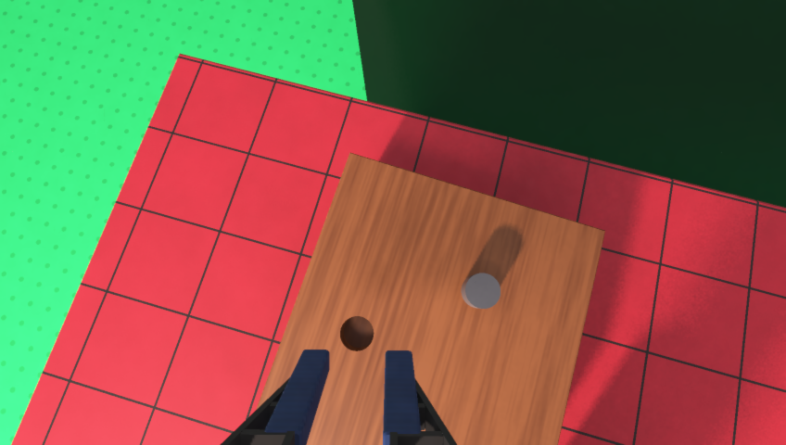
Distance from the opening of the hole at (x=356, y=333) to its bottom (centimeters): 1.3 centimeters
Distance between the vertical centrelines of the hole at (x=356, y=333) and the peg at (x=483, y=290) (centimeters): 6.0 centimeters
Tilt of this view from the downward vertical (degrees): 11 deg
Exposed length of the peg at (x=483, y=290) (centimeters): 1.1 centimeters
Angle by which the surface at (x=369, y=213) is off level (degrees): 0 deg
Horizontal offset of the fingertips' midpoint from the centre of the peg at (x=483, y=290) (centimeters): 5.6 centimeters
